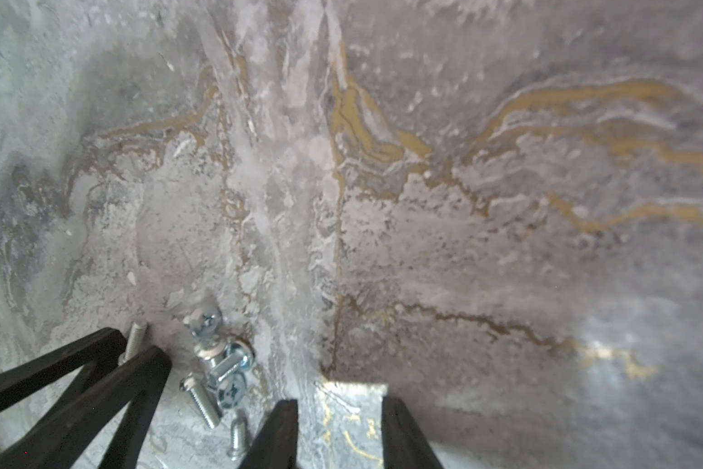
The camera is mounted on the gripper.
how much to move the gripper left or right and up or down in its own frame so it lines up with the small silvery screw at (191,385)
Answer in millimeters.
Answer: 66 mm to the left, 23 mm down.
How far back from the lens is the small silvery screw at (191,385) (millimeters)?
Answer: 131 mm.
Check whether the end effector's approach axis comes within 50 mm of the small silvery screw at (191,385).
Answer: No.
